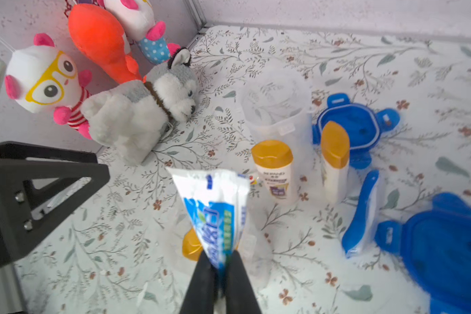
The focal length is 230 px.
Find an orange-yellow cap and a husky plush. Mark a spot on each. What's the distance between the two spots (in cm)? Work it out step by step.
Orange-yellow cap: pixel (334, 142), depth ≈ 21.8 cm
Husky plush: pixel (128, 114), depth ≈ 41.4 cm
Gap in the image plane ≈ 27.9 cm
Depth gap = 41.4 − 21.8 = 19.6 cm
Total distance = √(gap in the image plane² + depth gap²) = √(27.9² + 19.6²) = 34.1 cm
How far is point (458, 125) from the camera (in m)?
0.295
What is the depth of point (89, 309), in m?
0.343
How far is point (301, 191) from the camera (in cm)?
32.4
